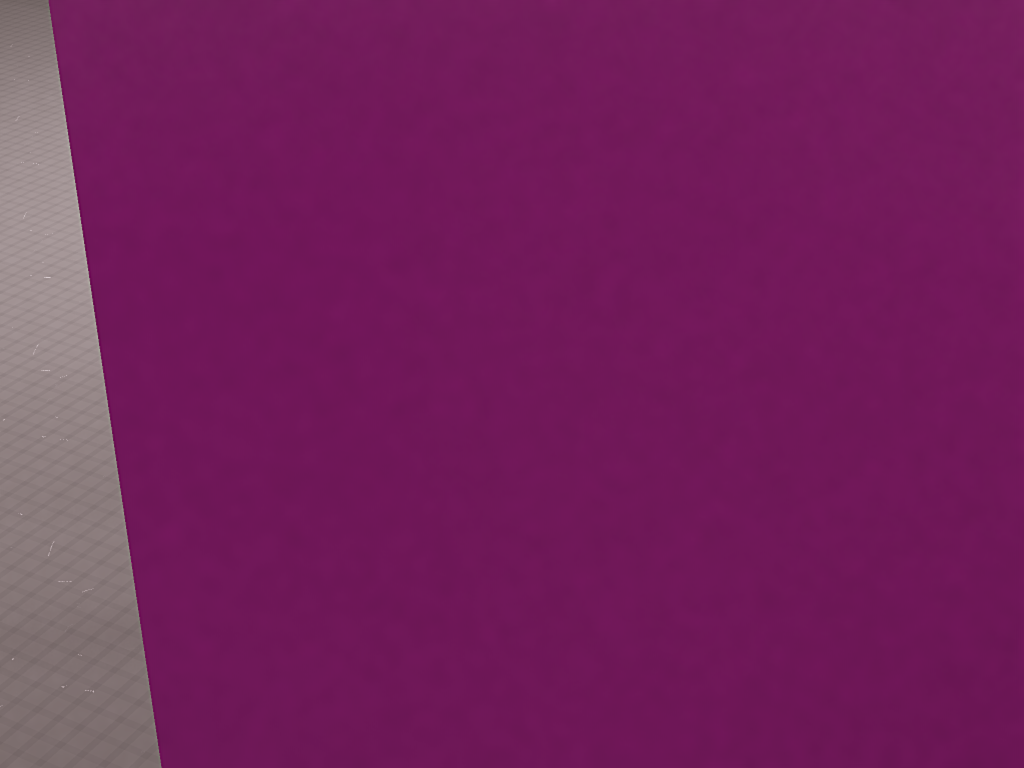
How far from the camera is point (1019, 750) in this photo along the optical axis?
286 mm

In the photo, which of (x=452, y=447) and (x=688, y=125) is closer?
(x=688, y=125)

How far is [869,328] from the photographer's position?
0.26m

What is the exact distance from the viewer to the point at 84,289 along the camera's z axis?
48.95 inches

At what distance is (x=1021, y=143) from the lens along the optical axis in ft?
0.76

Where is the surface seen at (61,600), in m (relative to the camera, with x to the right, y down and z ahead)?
(-0.262, 0.126, 0.884)

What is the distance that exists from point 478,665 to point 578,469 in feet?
0.18

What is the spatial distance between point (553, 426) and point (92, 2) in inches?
4.45

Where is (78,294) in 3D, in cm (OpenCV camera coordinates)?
(-35.3, -7.3, 123.5)

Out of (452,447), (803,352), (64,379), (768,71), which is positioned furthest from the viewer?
(64,379)

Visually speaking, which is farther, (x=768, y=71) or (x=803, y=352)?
(x=803, y=352)

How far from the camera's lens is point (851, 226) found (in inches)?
9.75

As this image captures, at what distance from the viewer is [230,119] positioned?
27.4 centimetres

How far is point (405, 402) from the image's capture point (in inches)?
11.49

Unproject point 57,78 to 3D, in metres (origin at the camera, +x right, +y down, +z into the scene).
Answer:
(-0.514, -0.345, 1.717)

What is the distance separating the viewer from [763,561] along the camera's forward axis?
0.28 m

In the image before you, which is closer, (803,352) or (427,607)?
(803,352)

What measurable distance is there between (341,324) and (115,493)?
2.407 ft

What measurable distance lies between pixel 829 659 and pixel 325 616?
0.349 ft

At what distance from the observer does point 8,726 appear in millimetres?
791

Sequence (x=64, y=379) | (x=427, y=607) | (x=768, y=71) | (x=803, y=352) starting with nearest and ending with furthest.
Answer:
1. (x=768, y=71)
2. (x=803, y=352)
3. (x=427, y=607)
4. (x=64, y=379)

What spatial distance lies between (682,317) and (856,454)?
0.128 ft

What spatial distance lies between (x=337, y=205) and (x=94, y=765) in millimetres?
569
